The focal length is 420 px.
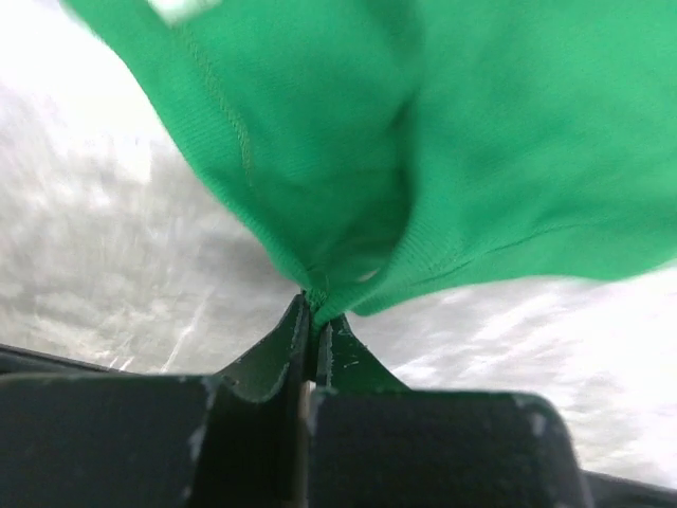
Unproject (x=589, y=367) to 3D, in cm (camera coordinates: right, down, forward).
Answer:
(15.3, 6.7, 24.8)

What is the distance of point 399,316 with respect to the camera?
201 mm

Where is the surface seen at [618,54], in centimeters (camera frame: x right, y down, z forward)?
(9.9, -7.1, 14.4)

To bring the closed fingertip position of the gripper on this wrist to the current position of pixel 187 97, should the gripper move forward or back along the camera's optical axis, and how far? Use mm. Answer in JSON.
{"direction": "back", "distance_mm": 18}

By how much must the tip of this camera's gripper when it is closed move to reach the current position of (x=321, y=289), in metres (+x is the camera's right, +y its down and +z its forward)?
(0.000, -0.005, 0.012)

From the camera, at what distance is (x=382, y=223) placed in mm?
167

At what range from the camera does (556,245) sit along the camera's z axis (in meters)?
0.184

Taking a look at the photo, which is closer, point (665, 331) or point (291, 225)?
point (291, 225)

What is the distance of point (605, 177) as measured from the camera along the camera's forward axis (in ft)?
0.556

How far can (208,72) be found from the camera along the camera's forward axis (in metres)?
0.130

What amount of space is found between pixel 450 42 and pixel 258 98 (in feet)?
0.216

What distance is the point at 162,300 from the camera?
6.89 inches

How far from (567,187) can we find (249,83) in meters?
0.132

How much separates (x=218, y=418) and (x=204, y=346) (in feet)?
0.537

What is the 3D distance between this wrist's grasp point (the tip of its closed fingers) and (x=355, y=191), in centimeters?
4.6

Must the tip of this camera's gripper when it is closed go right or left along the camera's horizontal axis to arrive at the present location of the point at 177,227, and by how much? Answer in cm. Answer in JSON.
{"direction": "left", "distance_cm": 5.6}

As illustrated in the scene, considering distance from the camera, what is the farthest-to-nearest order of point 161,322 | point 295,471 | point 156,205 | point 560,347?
point 560,347 → point 161,322 → point 156,205 → point 295,471

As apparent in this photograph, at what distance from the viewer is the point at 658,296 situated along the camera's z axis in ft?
0.737

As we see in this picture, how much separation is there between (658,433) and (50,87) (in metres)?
0.414

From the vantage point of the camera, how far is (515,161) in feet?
0.531

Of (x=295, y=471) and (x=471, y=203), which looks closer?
(x=295, y=471)

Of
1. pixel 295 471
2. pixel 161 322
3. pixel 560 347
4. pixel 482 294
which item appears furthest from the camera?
pixel 560 347

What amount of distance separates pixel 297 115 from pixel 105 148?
2.62 inches

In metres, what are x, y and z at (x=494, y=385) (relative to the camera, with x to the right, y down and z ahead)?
(0.093, 0.076, 0.242)

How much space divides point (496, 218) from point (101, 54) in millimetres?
151

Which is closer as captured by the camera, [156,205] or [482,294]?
[156,205]

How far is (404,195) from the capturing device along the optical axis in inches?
6.38
